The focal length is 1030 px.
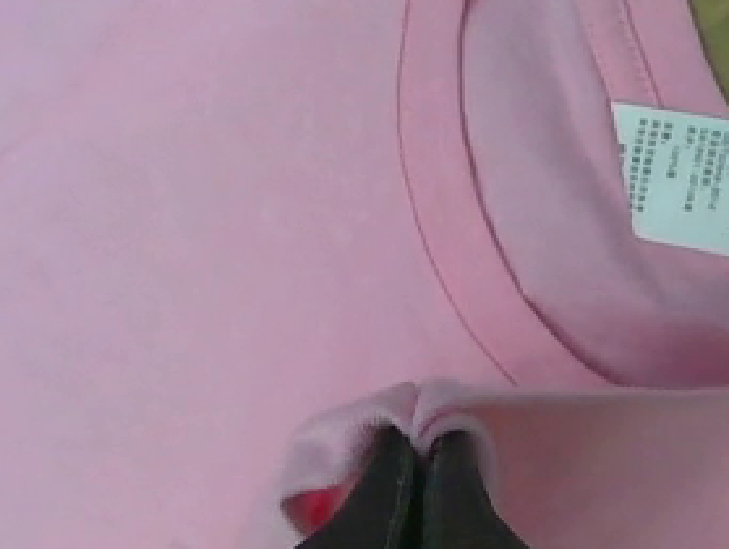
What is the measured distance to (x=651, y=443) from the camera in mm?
192

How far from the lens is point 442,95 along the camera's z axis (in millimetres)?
271

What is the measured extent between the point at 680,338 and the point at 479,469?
5.08 inches

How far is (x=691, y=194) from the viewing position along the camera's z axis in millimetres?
238

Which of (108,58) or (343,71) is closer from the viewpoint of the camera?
(343,71)

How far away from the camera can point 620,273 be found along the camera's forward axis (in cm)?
24.9

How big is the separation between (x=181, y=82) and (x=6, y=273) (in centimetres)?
9.9

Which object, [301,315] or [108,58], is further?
[108,58]

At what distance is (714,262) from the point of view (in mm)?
237

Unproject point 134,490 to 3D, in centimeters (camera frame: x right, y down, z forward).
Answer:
(-7.4, 7.0, 34.0)

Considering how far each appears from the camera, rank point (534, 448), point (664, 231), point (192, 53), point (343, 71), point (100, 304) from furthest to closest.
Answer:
point (100, 304) > point (192, 53) > point (343, 71) > point (664, 231) > point (534, 448)

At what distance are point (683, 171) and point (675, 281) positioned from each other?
0.026m

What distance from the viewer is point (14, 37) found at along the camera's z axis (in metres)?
0.349

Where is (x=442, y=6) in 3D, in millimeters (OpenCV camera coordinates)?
(21, -69, 269)

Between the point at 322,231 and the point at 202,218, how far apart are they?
0.140ft

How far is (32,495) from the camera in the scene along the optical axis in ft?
1.197

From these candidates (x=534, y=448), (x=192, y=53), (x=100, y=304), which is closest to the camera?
(x=534, y=448)

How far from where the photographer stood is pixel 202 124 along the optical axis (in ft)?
1.025

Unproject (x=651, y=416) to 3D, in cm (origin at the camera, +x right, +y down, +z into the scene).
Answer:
(5.5, 2.7, 19.0)

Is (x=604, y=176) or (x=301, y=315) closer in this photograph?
(x=604, y=176)

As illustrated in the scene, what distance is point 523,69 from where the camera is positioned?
25.9cm

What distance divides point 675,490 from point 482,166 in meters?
0.103

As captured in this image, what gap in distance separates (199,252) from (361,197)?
60 millimetres
